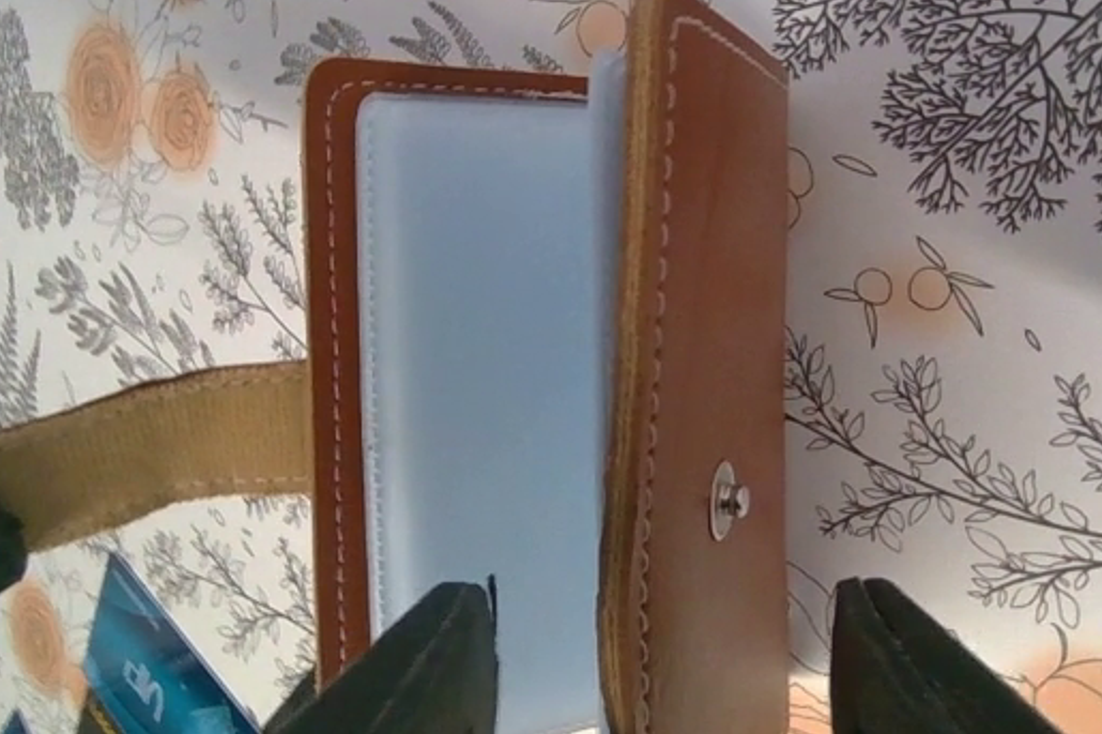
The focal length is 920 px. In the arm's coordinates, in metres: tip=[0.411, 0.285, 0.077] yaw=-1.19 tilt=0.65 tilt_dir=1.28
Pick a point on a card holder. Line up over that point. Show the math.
Card holder: pixel (548, 208)
Spot straight below the gripper: (675, 627)
Gap right in the image ≈ -0.030 m
Gap up in the image ≈ 0.044 m
Image right, in the arm's axes = (cos(yaw), sin(yaw)) = (cos(-1.19), sin(-1.19)) = (0.372, -0.928)
Image up, in the arm's axes = (-sin(yaw), cos(yaw)) = (0.928, 0.372)
Move = gap right · image right + gap up · image up = -0.030 · (0.372, -0.928) + 0.044 · (0.928, 0.372) = (0.030, 0.044) m
New position = tip + move = (0.411, 0.285) + (0.030, 0.044) = (0.441, 0.329) m
Distance to move = √(0.030² + 0.044²) = 0.053 m
Lined up to begin with (within 0.02 m)? 0.053 ≥ 0.02, so no
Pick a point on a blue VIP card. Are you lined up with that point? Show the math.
Blue VIP card: pixel (189, 730)
Spot straight below the gripper: (675, 627)
Gap right in the image ≈ -0.212 m
Gap up in the image ≈ -0.102 m
Image right, in the arm's axes = (cos(yaw), sin(yaw)) = (cos(-1.19), sin(-1.19)) = (0.372, -0.928)
Image up, in the arm's axes = (-sin(yaw), cos(yaw)) = (0.928, 0.372)
Move = gap right · image right + gap up · image up = -0.212 · (0.372, -0.928) + (-0.102) · (0.928, 0.372) = (-0.174, 0.159) m
New position = tip + move = (0.411, 0.285) + (-0.174, 0.159) = (0.237, 0.444) m
Distance to move = √((-0.174)² + 0.159²) = 0.236 m
Lined up (within 0.02 m)? 0.236 ≥ 0.02, so no
